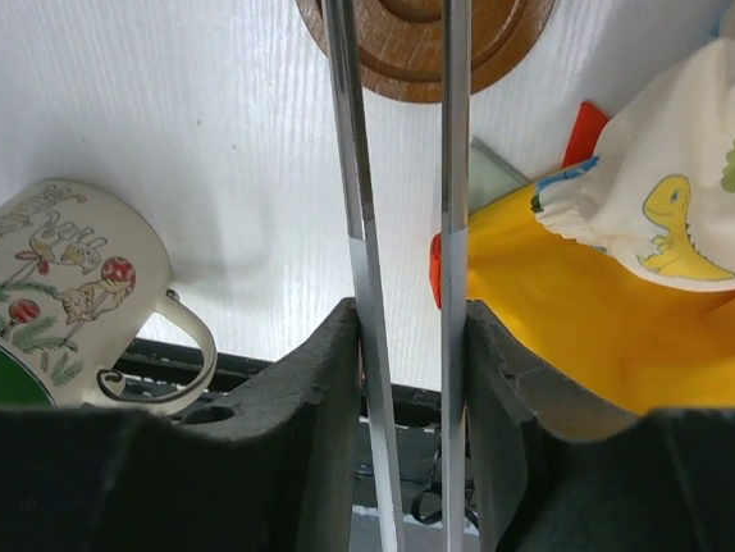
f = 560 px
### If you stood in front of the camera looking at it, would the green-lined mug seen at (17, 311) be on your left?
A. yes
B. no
B

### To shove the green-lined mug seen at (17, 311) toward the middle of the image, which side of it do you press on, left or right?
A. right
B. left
B

